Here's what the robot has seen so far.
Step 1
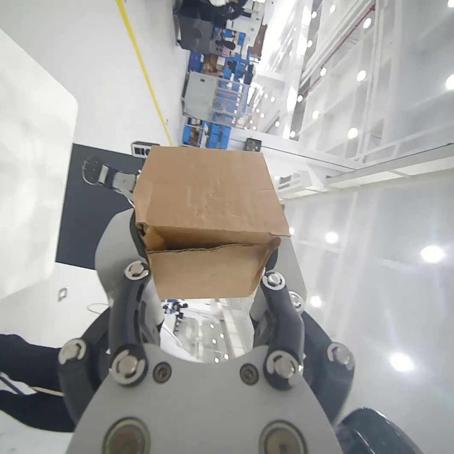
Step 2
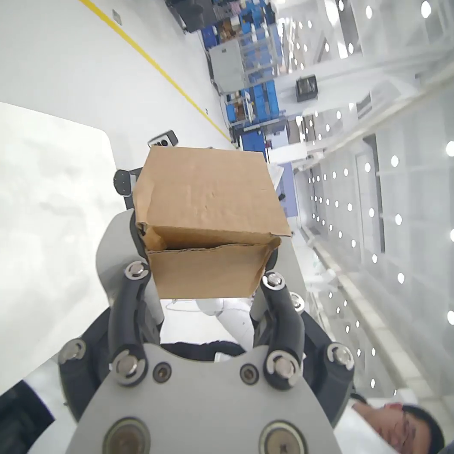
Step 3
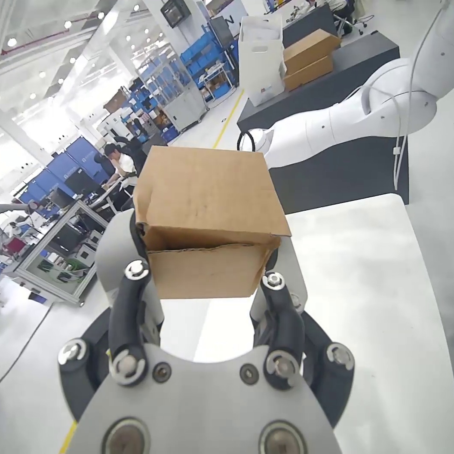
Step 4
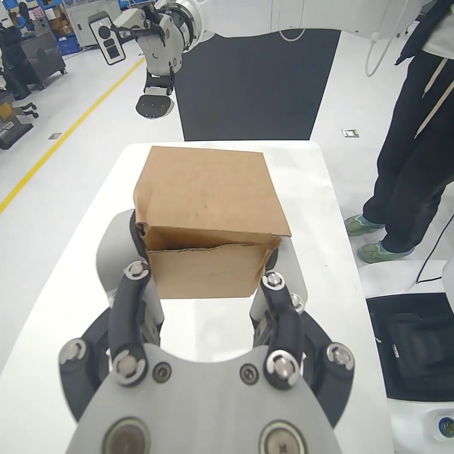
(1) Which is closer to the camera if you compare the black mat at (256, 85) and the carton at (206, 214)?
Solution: The carton
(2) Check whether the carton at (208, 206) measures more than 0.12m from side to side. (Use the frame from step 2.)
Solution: No
